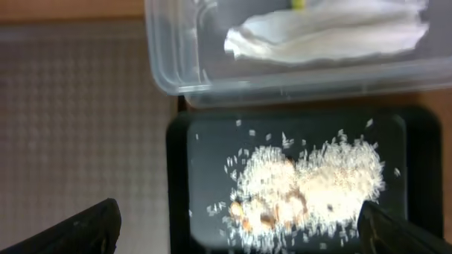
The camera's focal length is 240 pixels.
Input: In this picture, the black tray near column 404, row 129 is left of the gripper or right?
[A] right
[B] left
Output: [A]
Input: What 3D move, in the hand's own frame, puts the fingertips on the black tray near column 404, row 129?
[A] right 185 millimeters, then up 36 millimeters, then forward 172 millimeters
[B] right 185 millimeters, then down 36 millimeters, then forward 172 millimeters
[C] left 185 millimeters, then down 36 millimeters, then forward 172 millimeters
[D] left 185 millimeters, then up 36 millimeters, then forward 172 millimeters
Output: [B]
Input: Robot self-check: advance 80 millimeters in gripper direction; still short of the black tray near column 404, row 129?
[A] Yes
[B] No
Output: [A]
